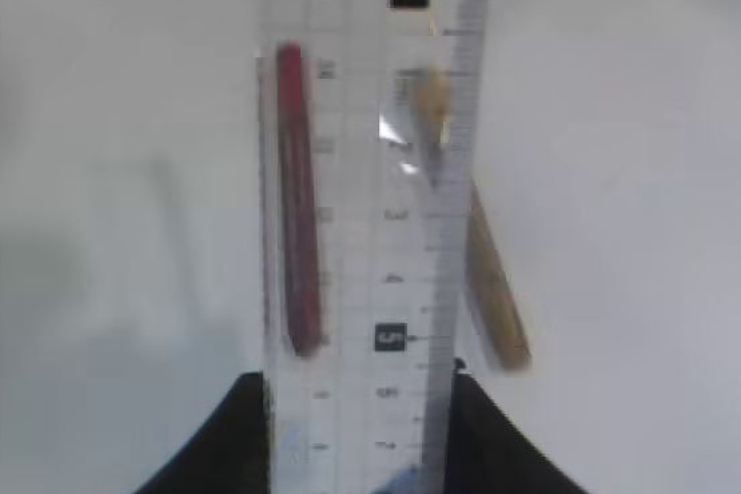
Gripper-view vertical move to the red glue stick:
up
jaws-to-ruler translation:
right 2 mm, up 41 mm, back 4 mm
gripper lateral delta to the red glue stick:
left 10 mm
